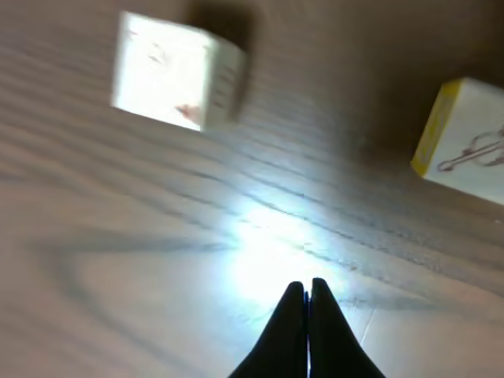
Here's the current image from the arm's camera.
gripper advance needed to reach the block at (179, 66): 5 cm
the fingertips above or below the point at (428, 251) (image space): below
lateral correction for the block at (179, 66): left
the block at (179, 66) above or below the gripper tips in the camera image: above
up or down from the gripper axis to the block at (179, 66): up
